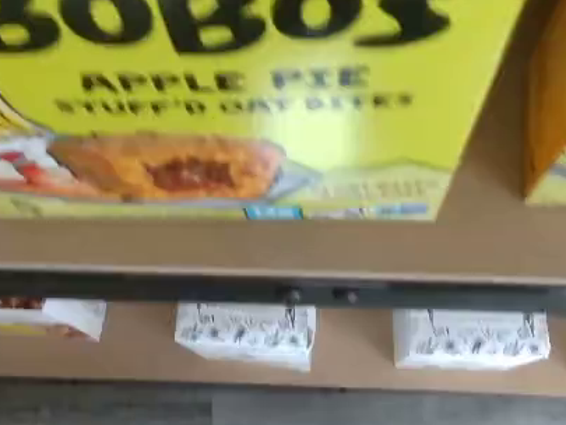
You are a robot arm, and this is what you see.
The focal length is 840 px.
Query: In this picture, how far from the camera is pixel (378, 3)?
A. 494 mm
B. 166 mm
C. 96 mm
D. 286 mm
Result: B.
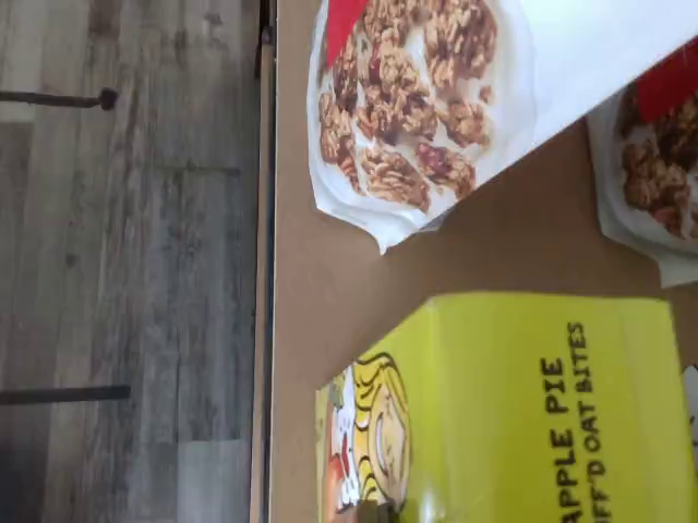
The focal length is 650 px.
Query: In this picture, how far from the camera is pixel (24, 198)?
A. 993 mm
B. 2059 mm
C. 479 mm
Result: A.
